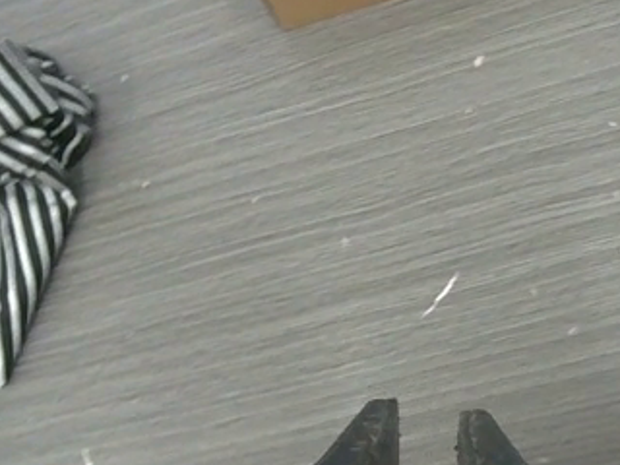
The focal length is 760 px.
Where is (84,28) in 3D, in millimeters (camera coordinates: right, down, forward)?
(-129, -117, 486)

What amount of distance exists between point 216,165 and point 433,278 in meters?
0.135

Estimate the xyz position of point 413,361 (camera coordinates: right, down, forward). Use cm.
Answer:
(4.6, 5.7, 33.1)

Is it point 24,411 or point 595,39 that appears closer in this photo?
point 595,39

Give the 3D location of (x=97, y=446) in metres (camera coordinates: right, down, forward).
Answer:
(-0.101, 0.103, 0.372)

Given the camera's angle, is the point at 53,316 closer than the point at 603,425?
No

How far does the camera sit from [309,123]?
0.402 metres

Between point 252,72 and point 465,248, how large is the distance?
15.9 cm

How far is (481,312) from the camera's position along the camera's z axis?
328 millimetres

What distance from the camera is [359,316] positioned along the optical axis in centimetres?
34.9

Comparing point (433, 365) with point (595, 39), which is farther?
point (595, 39)

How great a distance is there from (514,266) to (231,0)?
230 mm

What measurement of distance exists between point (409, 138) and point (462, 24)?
6.8 cm

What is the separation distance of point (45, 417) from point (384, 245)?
18.8cm

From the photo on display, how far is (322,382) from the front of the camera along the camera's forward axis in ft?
1.125

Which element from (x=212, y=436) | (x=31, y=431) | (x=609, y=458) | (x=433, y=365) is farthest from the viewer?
(x=31, y=431)

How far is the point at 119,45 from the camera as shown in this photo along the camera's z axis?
1.544 ft

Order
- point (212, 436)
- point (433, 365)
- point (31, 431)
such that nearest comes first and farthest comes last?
point (433, 365), point (212, 436), point (31, 431)

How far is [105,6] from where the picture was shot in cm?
48.7

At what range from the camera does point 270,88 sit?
419 millimetres

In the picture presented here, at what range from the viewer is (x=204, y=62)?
443mm

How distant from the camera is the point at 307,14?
421 millimetres

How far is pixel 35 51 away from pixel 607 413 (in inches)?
14.57
